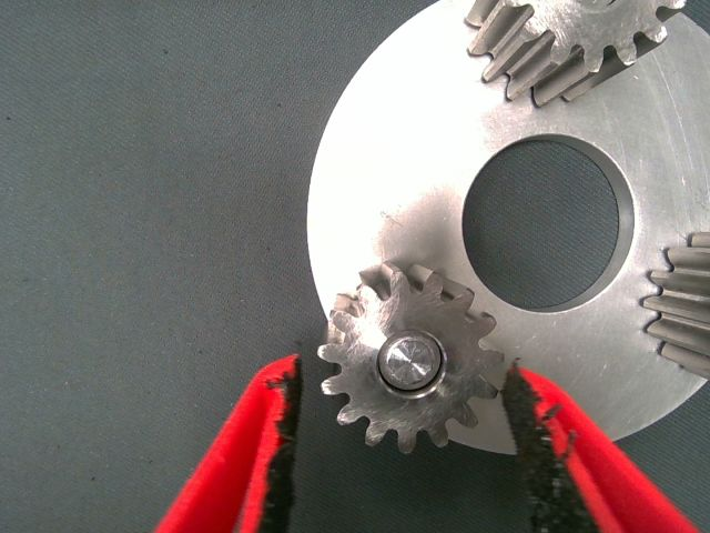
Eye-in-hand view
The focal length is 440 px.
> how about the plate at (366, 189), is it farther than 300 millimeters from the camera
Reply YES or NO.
NO
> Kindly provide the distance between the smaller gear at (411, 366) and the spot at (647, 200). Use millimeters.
91
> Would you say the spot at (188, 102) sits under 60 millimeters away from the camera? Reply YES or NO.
NO
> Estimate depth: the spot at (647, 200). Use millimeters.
126
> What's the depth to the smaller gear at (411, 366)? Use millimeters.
93
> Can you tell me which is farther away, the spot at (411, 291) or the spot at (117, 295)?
spot at (117, 295)
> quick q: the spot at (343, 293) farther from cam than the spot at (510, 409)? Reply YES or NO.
YES
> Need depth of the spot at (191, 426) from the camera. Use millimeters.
134
